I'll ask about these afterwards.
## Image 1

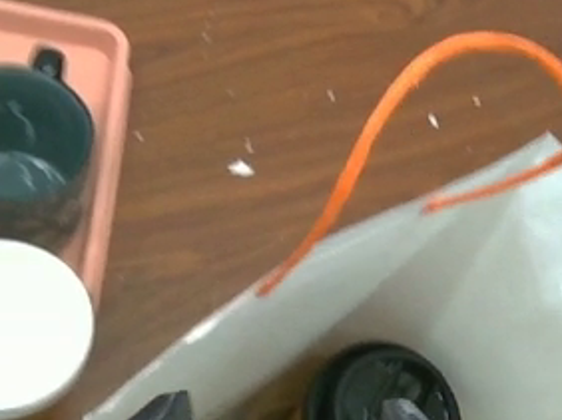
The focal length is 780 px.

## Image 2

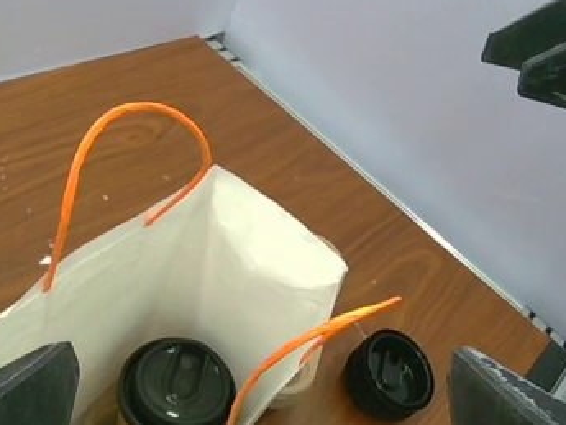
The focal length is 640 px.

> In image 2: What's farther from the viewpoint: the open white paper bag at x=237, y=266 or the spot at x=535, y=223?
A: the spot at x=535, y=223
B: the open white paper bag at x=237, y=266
A
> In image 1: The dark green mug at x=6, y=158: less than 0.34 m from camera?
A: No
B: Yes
A
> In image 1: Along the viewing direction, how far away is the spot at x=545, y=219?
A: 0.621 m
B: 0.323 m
B
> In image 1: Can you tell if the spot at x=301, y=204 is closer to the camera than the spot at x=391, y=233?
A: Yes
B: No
B
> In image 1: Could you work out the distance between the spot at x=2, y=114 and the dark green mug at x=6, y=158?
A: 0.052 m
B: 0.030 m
B
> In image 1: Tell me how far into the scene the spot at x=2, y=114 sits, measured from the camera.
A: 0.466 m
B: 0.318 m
A
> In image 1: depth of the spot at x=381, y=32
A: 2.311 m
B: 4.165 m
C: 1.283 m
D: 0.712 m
D
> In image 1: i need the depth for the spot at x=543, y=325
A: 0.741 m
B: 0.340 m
B
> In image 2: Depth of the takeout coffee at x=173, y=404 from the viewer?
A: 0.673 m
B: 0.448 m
B
